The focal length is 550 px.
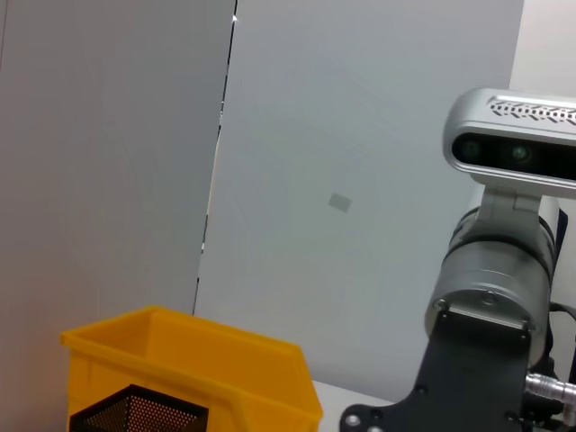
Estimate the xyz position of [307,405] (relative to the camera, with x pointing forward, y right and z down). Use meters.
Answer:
(0.546, 0.025, 0.185)

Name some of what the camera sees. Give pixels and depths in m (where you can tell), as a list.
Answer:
- pen holder (135, 415): 0.435 m
- trash can (198, 369)

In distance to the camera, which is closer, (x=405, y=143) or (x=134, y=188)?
(x=134, y=188)

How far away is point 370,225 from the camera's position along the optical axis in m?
0.788

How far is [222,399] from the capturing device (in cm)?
43.5

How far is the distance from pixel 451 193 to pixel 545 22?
1.846 m

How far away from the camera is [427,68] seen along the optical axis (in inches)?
29.85

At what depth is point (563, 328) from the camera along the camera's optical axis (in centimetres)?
231.4

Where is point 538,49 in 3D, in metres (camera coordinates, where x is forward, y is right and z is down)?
(2.254, 1.043, -0.691)

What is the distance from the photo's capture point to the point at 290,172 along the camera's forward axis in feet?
2.640

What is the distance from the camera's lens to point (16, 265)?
1.632 ft

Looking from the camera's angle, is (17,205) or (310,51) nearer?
(17,205)

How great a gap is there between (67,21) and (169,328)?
1.069 feet

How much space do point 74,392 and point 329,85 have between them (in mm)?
517

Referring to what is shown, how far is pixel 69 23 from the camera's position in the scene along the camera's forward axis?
0.507 meters

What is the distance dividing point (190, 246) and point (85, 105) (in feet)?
1.006

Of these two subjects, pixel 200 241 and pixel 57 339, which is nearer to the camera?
pixel 57 339

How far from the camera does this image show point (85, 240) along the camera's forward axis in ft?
1.905
